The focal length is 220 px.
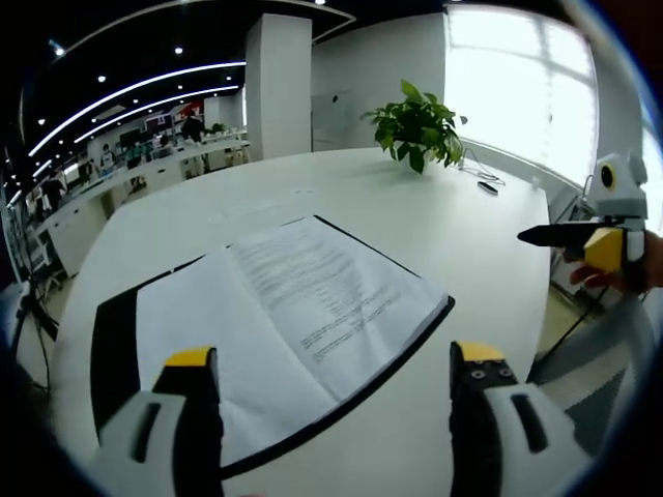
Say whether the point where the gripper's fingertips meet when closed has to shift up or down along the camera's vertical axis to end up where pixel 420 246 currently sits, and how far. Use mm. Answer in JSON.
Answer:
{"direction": "up", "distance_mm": 62}

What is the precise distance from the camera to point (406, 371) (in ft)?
0.600

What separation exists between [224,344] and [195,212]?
0.433m

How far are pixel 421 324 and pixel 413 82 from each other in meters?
2.797

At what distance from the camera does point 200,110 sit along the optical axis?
4506 mm

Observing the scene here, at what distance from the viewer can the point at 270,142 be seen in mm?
2495

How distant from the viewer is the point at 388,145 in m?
0.746

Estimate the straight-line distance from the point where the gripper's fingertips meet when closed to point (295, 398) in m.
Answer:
0.088

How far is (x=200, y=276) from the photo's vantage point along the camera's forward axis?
281 millimetres

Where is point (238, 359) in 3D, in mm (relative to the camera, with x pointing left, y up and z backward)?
(95, -111, -182)

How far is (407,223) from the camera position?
43.6cm

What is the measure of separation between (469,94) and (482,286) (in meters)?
2.410

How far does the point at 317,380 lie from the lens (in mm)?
169

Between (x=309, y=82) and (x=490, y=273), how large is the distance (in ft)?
10.305

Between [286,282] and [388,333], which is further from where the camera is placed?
[286,282]

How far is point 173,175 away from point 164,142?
211.7cm

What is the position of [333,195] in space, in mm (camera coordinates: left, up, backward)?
(2, 140, -559)

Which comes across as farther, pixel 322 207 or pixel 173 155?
pixel 173 155

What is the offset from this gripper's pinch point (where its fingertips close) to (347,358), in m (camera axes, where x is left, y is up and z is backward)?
(-0.009, -0.045, -0.072)

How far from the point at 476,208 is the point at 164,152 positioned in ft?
13.373

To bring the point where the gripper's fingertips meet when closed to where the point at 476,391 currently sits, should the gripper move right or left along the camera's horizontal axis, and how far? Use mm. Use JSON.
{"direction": "right", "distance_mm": 50}

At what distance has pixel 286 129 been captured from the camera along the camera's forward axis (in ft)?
8.337

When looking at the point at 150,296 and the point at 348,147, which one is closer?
the point at 150,296

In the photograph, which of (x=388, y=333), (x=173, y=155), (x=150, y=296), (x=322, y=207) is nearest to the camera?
(x=388, y=333)

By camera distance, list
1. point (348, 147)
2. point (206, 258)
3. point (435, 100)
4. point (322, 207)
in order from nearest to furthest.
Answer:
point (206, 258) → point (322, 207) → point (435, 100) → point (348, 147)

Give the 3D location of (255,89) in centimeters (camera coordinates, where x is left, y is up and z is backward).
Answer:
(100.6, 204.0, -211.4)

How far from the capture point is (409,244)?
0.369 meters
